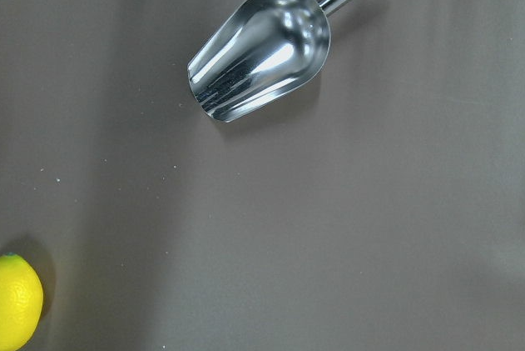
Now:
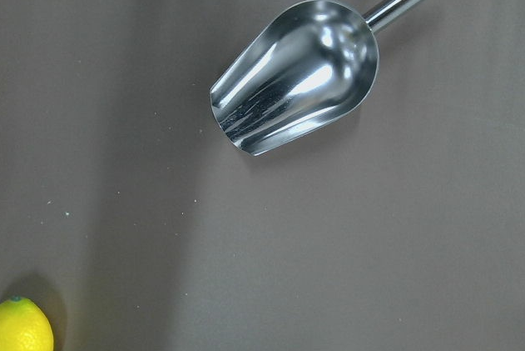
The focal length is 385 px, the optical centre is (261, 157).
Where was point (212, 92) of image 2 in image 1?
[189, 68]
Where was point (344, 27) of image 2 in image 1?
[302, 12]
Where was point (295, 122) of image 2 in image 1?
[262, 92]
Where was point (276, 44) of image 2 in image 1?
[244, 26]
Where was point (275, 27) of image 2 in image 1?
[243, 12]
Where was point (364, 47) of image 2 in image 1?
[319, 28]
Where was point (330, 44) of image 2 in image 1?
[291, 26]
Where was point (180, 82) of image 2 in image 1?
[162, 62]
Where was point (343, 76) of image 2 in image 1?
[302, 53]
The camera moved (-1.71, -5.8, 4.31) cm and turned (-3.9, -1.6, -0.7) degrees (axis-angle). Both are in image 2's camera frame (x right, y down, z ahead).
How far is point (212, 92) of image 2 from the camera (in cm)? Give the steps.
Match in image 1: (189, 68)
Lens distortion: small
Corrected for the turn = (189, 68) rotated by (3.9, 1.6, 0.7) degrees = (200, 40)
Shift in y = 40 − 92 = -52 px
Pixels from centre = 40 − 157 = -117 px
Depth = (focal length × move down − pixels from centre × move ahead) / shift = (385 × (-5.8) − (-117) × 4.31) / (-52) = (-2233 − (-504.27)) / (-52) = -1728.73 / (-52) = 33.2 cm
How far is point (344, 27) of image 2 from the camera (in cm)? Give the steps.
Match in image 1: (302, 12)
Lens distortion: small
Corrected for the turn = (302, 12) rotated by (3.9, 1.6, 0.7) degrees = (316, -19)
Shift in y = -19 − 27 = -46 px
Pixels from centre = -19 − 157 = -176 px
Depth = (focal length × move down − pixels from centre × move ahead) / shift = (385 × (-5.8) − (-176) × 4.31) / (-46) = (-2233 − (-758.56)) / (-46) = -1474.44 / (-46) = 32.1 cm
